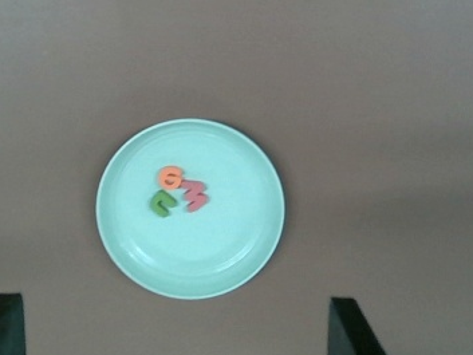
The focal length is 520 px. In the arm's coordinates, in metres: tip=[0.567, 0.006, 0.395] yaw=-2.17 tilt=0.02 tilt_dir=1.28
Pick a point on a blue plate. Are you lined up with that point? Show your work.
Blue plate: pixel (201, 252)
Spot straight below the gripper: (209, 131)
Error right in the picture ≈ -0.011 m
Error up in the picture ≈ -0.137 m
Picture right, in the arm's axes = (cos(yaw), sin(yaw)) = (cos(-2.17), sin(-2.17)) = (-0.564, -0.826)
Picture up, in the arm's axes = (-sin(yaw), cos(yaw)) = (0.826, -0.564)
Move = error right · picture right + error up · picture up = -0.011 · (-0.564, -0.826) + (-0.137) · (0.826, -0.564) = (-0.107, 0.086) m
New position = tip + move = (0.567, 0.006) + (-0.107, 0.086) = (0.460, 0.092) m
Length of the move = √((-0.107)² + 0.086²) = 0.137 m
Lined up (within 0.02 m)? 0.137 ≥ 0.02, so no
